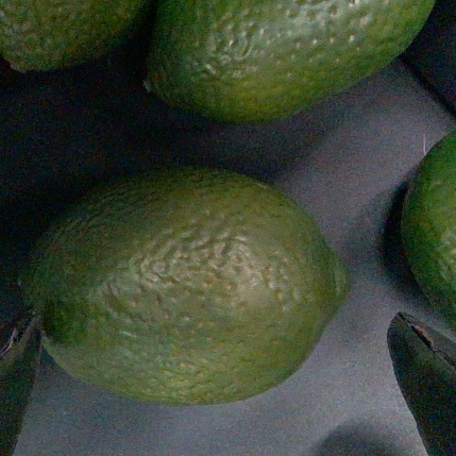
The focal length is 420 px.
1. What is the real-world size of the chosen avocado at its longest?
roughly 8.9 cm
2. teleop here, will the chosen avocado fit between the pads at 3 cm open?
no
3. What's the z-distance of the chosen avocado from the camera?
roughly 9.2 cm
